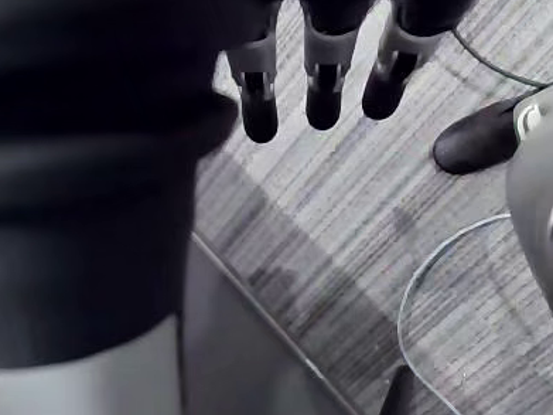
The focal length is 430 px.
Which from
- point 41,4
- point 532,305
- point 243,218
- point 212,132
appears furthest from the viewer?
point 243,218

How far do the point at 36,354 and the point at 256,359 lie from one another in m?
0.331

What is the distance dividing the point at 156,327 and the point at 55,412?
1.8cm

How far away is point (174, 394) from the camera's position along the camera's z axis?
8.0cm

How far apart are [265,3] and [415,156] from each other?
56.1cm

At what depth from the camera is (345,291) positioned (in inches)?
24.82

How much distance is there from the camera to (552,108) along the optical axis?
0.221 meters

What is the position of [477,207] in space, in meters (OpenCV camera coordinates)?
(0.267, 0.000, 0.568)

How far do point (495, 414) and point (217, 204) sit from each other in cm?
49.8

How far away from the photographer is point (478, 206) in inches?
22.36

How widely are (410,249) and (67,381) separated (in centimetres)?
58.1

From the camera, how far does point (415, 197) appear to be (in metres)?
0.596

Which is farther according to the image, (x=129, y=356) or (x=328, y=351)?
(x=328, y=351)

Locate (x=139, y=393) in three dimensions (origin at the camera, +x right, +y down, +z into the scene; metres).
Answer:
(-0.023, 0.031, 0.070)

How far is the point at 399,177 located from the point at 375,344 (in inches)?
9.59

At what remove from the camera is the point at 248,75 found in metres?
0.143

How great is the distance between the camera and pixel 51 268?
57mm

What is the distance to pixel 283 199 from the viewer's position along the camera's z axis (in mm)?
660

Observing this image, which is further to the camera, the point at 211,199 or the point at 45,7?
the point at 211,199

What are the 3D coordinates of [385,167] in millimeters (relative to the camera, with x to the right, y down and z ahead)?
(155, -56, 609)

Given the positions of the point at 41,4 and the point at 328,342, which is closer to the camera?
the point at 41,4

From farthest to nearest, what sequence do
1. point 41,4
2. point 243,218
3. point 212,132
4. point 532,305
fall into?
1. point 243,218
2. point 532,305
3. point 212,132
4. point 41,4

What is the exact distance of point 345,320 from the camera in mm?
631
